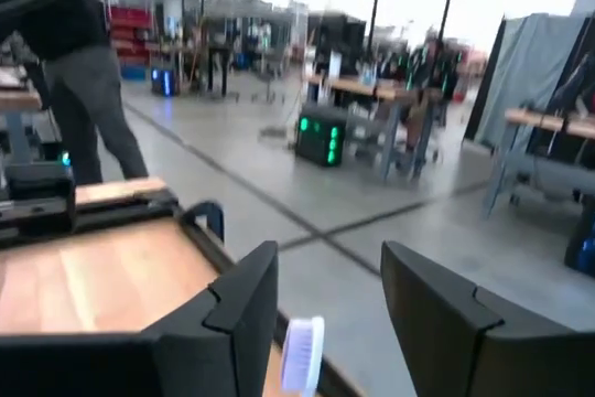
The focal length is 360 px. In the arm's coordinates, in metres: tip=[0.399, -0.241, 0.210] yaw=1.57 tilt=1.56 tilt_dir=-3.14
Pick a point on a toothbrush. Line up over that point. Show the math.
Toothbrush: pixel (303, 349)
Going straight down, the gripper lands: below the picture
Error right in the picture ~ -0.005 m
Error up in the picture ~ 0.023 m
Picture right, in the arm's axes = (cos(yaw), sin(yaw)) = (cos(1.57), sin(1.57)) = (0.001, 1.000)
Picture up, in the arm's axes = (-sin(yaw), cos(yaw)) = (-1.000, 0.001)
Move = error right * picture right + error up * picture up = -0.005 * (0.001, 1.000) + 0.023 * (-1.000, 0.001) = (-0.023, -0.005) m
Goal = tip + move = (0.399, -0.241) + (-0.023, -0.005) = (0.376, -0.246) m
Length of the move = sqrt((-0.023)**2 + (-0.005)**2) = 0.024 m
Already lined up (within 0.02 m)? 0.024 >= 0.02, so no
